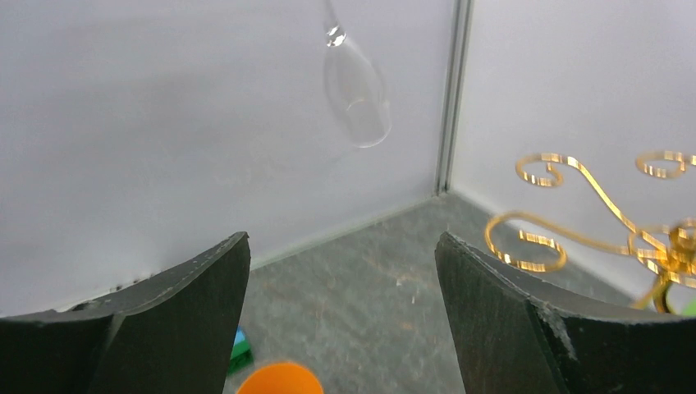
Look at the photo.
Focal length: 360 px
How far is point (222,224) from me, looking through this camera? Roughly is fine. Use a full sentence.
The distance between the camera and point (222,224) comes out to 721 mm.
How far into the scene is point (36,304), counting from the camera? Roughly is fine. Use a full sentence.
Point (36,304) is at a depth of 612 mm.
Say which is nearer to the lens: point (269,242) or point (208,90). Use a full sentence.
Between point (269,242) and point (208,90), the one that comes first in depth is point (208,90).
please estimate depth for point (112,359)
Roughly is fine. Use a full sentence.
Measured from the camera, point (112,359) is 61 mm away.
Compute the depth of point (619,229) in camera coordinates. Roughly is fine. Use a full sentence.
Point (619,229) sits 628 mm from the camera.
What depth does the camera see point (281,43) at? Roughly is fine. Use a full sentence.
Point (281,43) has a depth from the camera of 619 mm.
